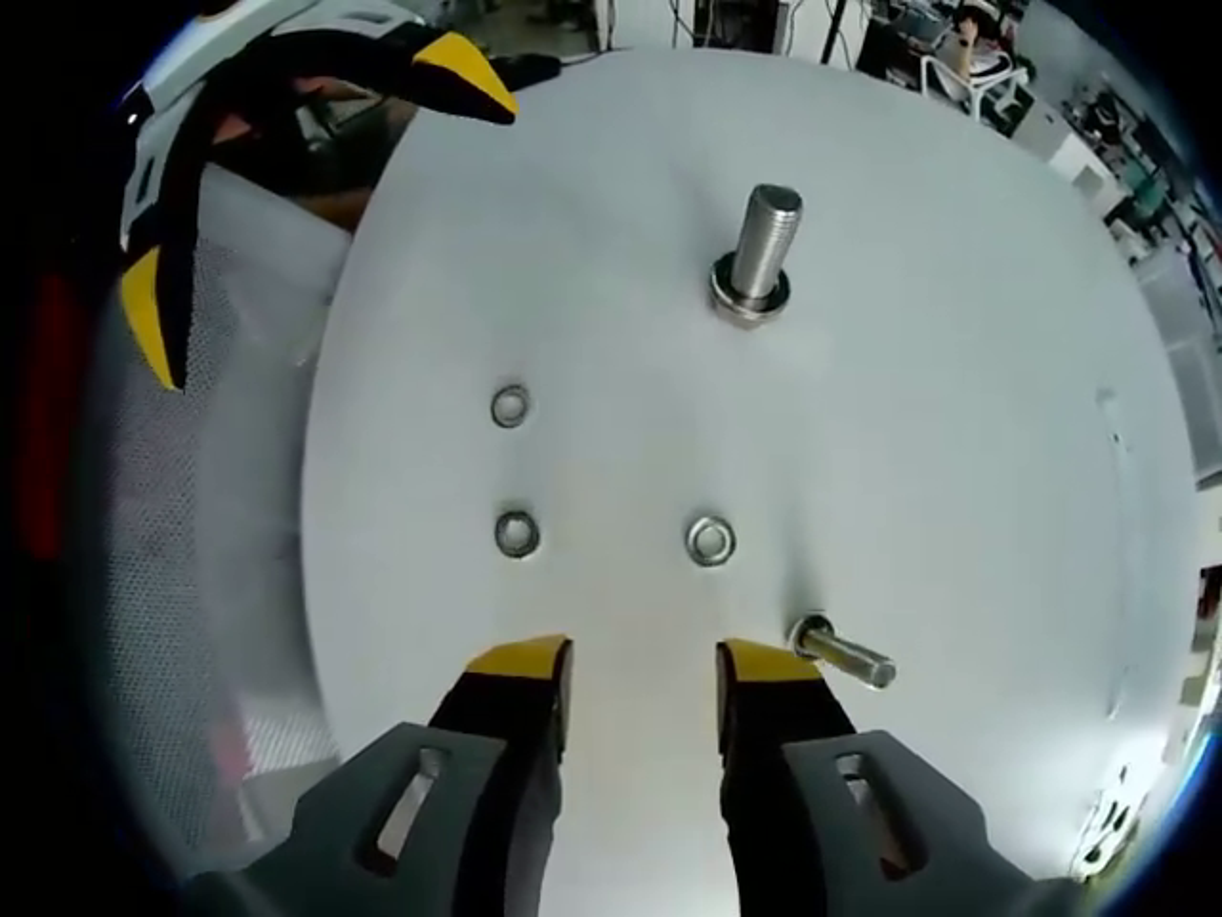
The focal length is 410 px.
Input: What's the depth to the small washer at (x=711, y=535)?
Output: 0.149 m
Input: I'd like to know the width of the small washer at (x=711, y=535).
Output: 0.019 m
